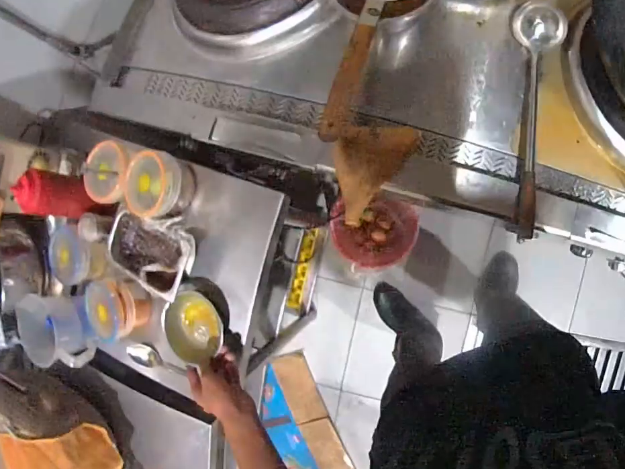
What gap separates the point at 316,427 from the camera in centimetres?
141.0

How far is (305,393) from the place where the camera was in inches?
56.27

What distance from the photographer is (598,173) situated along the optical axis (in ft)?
2.089

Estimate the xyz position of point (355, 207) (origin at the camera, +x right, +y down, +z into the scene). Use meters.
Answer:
(0.073, -0.046, 0.704)

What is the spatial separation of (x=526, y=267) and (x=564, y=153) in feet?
2.352

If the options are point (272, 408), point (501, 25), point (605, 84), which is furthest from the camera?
point (272, 408)

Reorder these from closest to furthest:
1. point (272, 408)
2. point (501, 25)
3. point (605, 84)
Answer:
point (605, 84) < point (501, 25) < point (272, 408)

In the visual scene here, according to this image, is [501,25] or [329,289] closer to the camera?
[501,25]

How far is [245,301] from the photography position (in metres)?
0.666

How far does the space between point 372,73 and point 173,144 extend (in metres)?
0.449

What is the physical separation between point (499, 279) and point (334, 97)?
899mm

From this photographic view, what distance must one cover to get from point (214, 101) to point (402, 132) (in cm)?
38.3

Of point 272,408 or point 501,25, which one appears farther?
point 272,408

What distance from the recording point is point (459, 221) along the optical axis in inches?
55.32

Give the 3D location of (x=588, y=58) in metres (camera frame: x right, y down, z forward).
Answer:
(0.498, -0.347, 0.605)

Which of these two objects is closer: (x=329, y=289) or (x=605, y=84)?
(x=605, y=84)

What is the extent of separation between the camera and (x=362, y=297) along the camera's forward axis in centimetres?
141.5

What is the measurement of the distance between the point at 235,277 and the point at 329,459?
102.4cm

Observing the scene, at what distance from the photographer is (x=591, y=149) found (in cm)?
63.8

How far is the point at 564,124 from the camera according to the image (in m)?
0.654

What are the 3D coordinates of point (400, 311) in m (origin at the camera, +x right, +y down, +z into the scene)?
(0.285, 0.255, 1.336)

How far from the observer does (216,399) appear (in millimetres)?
566

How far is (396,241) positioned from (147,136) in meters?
0.762
